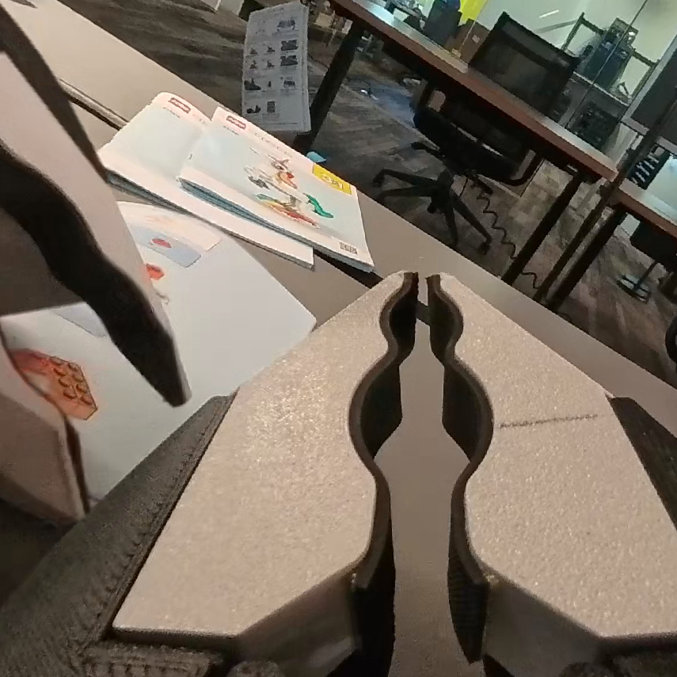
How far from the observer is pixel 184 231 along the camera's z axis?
12.31 inches

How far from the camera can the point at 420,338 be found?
1.188 feet

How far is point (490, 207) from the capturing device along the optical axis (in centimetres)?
353.2

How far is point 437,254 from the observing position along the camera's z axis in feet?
1.683

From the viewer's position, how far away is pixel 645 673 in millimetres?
57

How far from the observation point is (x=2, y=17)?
18.2 cm

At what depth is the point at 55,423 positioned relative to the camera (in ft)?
0.479
